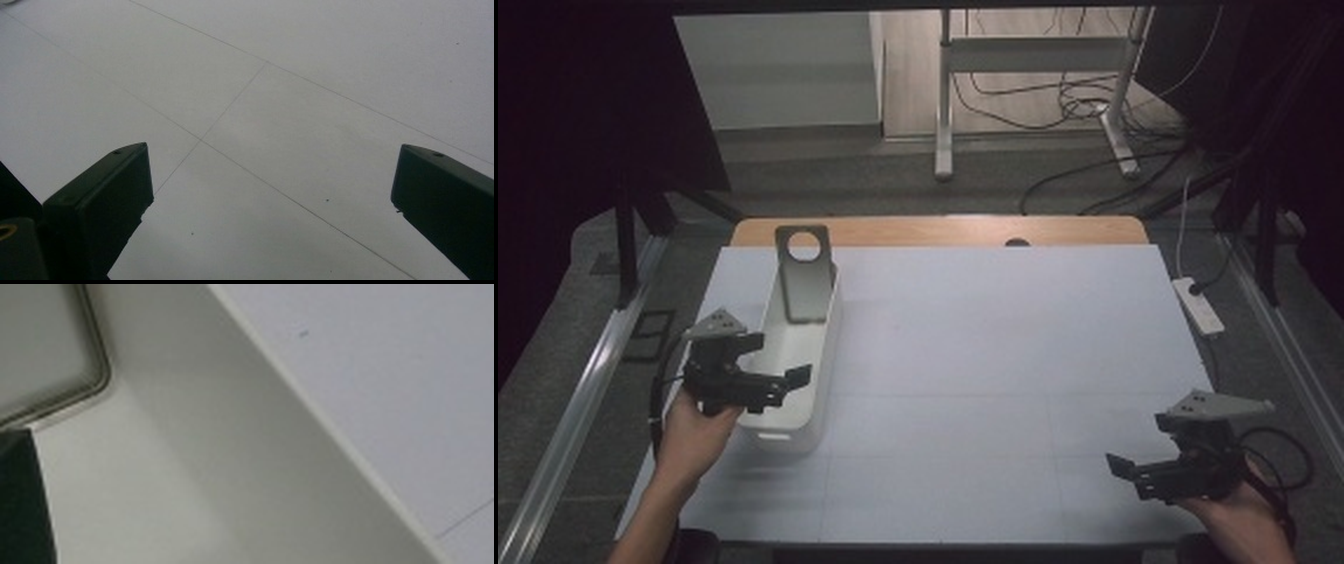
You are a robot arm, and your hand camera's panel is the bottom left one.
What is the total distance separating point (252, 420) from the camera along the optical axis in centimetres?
18.2

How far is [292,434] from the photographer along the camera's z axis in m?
0.165

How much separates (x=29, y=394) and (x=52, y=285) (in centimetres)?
4.3

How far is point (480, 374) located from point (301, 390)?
0.184 m

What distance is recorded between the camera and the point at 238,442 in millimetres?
195

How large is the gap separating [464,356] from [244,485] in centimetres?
16.5

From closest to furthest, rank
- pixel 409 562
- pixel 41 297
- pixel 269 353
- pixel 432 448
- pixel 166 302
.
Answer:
pixel 409 562
pixel 269 353
pixel 166 302
pixel 41 297
pixel 432 448

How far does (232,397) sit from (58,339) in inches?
3.90

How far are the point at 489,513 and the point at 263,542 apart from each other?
107 mm

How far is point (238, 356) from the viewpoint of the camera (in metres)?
0.175

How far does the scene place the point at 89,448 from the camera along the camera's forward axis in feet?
0.818

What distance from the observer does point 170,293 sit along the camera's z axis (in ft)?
0.659

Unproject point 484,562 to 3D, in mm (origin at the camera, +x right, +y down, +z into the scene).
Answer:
(96, 55, 236)

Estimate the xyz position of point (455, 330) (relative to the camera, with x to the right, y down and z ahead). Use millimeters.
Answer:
(111, -49, 325)

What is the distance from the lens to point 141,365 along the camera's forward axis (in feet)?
0.803

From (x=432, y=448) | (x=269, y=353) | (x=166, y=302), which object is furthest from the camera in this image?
(x=432, y=448)

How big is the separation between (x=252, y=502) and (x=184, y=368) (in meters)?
0.050

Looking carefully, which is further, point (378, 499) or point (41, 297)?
point (41, 297)

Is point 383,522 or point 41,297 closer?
point 383,522

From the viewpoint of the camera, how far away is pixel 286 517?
18.5 centimetres

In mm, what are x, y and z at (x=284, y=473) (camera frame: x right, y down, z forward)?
(11, 14, 176)

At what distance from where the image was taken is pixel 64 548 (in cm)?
22.0

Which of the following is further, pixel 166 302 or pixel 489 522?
pixel 489 522
